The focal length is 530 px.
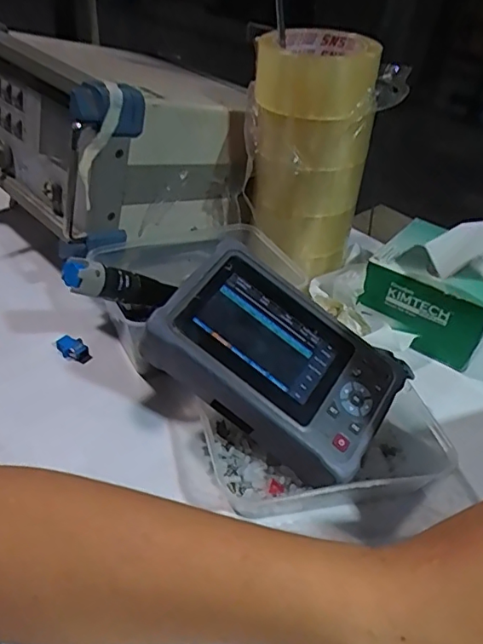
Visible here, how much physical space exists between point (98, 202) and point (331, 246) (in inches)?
9.22

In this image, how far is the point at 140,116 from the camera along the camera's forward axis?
1.470 feet

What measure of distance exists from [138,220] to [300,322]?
0.660ft

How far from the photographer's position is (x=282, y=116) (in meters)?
0.484

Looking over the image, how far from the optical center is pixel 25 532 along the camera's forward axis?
0.238m

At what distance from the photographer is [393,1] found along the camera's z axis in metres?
1.368

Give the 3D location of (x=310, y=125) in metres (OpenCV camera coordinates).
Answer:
(0.060, -0.171, 0.483)

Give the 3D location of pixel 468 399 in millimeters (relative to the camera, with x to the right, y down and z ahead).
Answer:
(199, 69, 471)

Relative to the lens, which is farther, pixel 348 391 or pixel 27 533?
pixel 348 391

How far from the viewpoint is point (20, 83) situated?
1.703 ft

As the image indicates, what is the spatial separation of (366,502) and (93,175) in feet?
1.098

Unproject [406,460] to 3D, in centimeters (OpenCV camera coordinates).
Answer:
(12.7, 10.7, 40.9)

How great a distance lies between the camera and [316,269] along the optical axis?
0.563 m

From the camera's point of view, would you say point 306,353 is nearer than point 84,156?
Yes

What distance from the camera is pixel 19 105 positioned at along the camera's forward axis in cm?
53.9

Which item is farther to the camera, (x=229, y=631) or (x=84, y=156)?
(x=84, y=156)

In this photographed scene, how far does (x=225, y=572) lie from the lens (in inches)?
8.76

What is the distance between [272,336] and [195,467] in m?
0.112

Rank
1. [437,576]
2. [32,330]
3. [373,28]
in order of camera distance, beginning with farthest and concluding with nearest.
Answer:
1. [373,28]
2. [32,330]
3. [437,576]

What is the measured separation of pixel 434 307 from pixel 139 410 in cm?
27.7

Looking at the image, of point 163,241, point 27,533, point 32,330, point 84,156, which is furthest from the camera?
point 163,241

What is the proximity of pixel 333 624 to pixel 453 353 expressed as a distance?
1.099 ft

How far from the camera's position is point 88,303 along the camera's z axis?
0.525 metres
